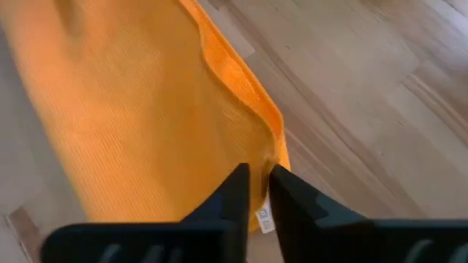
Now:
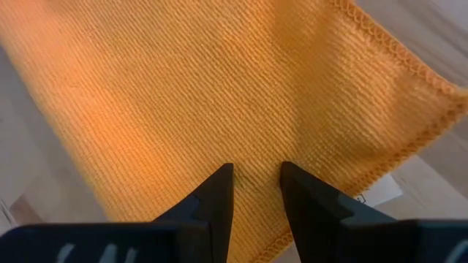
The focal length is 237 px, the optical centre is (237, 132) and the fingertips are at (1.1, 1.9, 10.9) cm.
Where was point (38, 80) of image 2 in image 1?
[54, 127]
